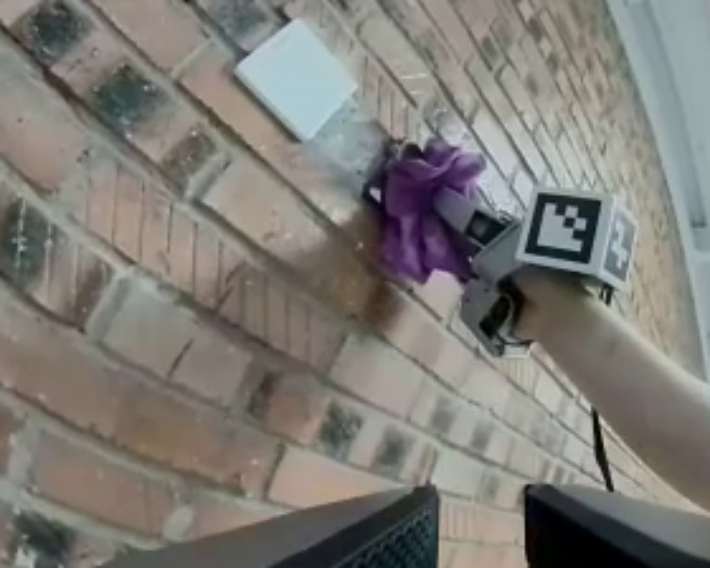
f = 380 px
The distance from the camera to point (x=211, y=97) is 30.5 cm.
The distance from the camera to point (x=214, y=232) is 31.3 cm.
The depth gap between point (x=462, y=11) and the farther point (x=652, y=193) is 53.2 cm.
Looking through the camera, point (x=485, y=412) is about 50.0 cm away.
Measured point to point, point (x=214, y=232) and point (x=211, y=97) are 11.1 cm apart.
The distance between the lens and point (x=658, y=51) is 106.5 cm.
